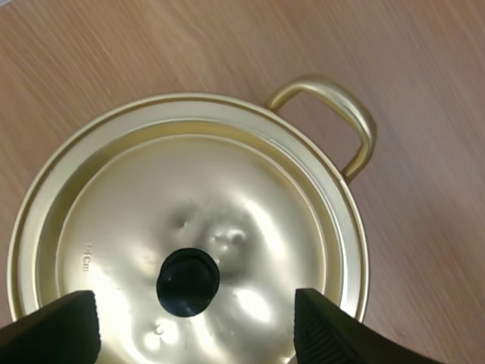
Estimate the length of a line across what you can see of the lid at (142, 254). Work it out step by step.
Physical span ≈ 16.9 cm
Endpoints: (10, 254), (366, 254)
Span in the image = 366 − 10 = 356 px
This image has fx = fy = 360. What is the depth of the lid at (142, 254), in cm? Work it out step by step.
Distance = focal length × physical span / span in the image = 360 × 16.9 / 356 = 17.1 cm
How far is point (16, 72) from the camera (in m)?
0.23
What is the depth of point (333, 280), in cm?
17.4
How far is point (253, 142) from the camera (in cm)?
17.4
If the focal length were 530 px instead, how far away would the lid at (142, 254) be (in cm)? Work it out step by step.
Distance = focal length × physical span / span in the image = 530 × 16.9 / 356 = 25.2 cm
